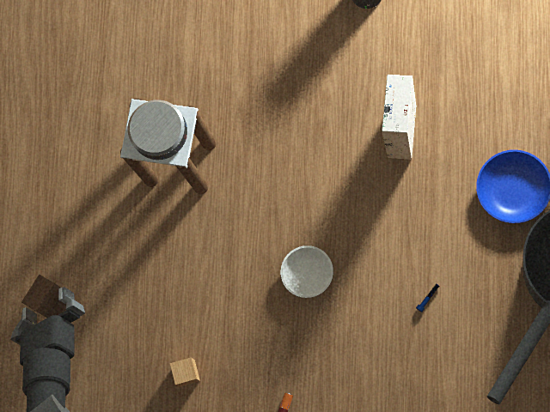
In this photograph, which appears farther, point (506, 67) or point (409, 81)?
point (506, 67)

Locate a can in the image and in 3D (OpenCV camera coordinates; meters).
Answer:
[157, 130], at (-0.172, -0.112, 2.486)

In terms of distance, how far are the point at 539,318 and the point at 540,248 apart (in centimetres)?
15.5

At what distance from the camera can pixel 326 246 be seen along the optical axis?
2.65 m

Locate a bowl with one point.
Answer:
(307,271)

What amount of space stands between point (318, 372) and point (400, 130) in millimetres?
404

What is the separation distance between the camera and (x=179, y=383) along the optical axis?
2.60 m

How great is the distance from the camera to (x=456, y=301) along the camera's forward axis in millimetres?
2611

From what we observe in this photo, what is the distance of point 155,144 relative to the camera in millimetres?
2482

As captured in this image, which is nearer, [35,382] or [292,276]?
[35,382]

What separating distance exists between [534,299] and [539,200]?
0.514 feet

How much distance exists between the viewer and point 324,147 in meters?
2.69

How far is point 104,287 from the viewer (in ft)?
8.79

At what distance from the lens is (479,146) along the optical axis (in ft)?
8.71

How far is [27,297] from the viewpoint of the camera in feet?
8.48

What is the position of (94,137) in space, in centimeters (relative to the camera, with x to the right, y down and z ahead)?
(-29.2, -11.0, 273.2)

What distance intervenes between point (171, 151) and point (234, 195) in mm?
228

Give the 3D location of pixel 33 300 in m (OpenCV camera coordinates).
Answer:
(-0.366, 0.144, 2.572)
